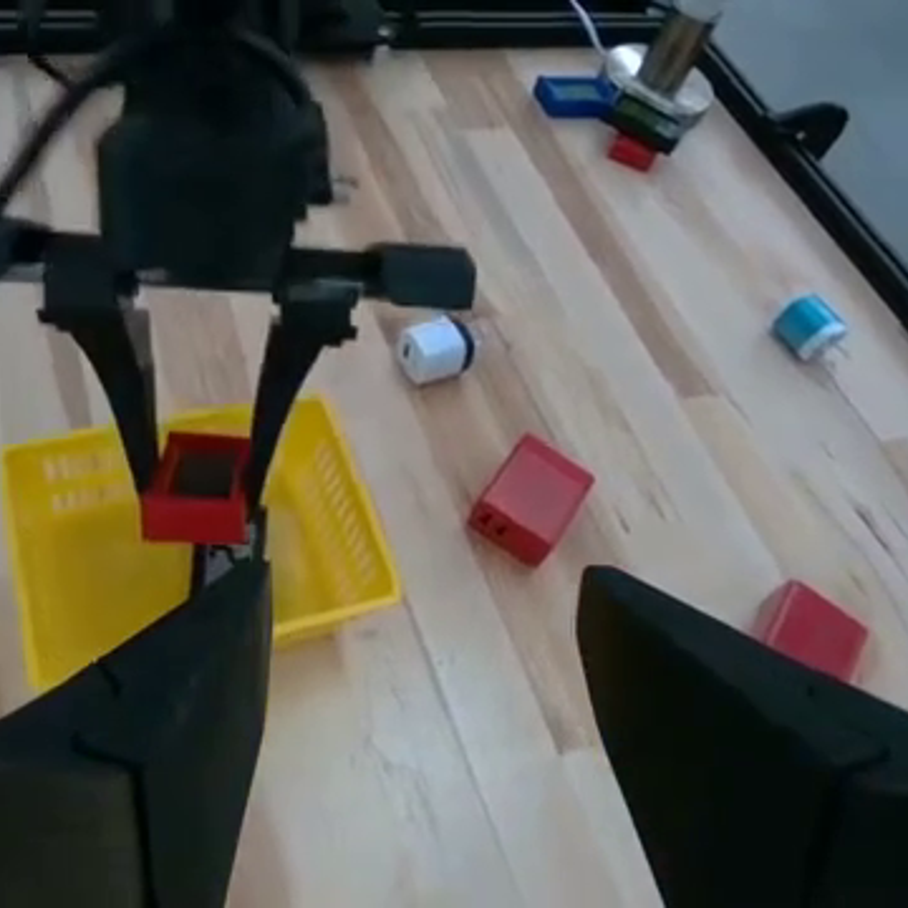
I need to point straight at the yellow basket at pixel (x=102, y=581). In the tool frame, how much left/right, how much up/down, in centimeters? left 13.0, then down 13.3
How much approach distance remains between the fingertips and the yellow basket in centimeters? 24.4
